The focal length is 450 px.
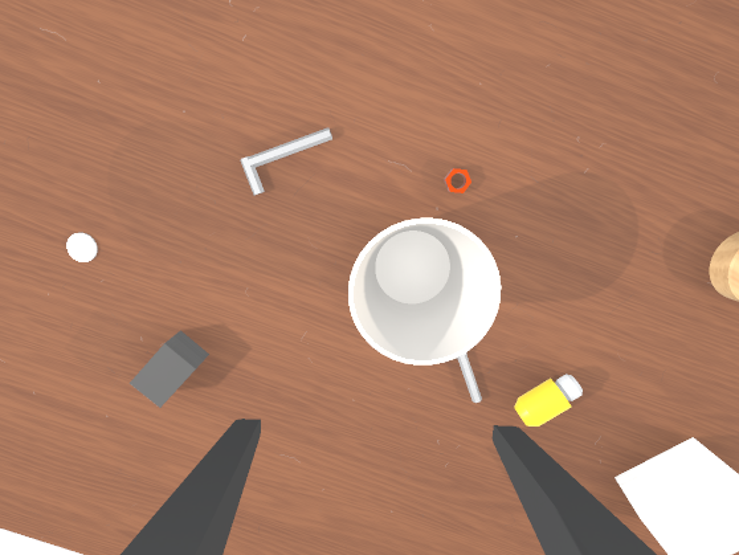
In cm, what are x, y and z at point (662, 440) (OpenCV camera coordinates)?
(23.7, 13.1, 36.6)

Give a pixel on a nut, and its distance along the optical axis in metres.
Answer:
(465, 180), 0.315 metres

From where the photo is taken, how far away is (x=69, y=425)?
36.7 centimetres

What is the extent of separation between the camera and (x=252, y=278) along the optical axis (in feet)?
1.109

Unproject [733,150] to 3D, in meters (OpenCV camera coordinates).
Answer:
(0.251, -0.088, 0.316)

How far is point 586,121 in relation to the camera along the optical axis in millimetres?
312

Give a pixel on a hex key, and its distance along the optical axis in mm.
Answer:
[469,378], 348 mm

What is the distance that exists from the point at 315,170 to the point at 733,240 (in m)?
0.299

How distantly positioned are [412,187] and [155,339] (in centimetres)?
23.2

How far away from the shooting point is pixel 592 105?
0.310 meters

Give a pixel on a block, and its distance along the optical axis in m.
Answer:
(168,368), 0.324 m

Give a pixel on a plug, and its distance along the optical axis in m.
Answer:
(547, 400), 0.334 m

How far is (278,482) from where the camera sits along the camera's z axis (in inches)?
14.87

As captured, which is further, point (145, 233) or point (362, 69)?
point (145, 233)

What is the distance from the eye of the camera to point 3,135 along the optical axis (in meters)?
0.315

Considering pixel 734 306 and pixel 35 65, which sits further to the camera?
pixel 734 306

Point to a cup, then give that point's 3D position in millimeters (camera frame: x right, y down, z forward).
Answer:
[424, 292], at (41, 11, 336)

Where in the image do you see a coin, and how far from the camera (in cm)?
(82, 247), 33.1 cm

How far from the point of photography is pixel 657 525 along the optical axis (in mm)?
322

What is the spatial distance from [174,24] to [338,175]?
0.484 ft

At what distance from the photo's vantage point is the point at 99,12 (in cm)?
29.8

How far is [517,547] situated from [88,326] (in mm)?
404
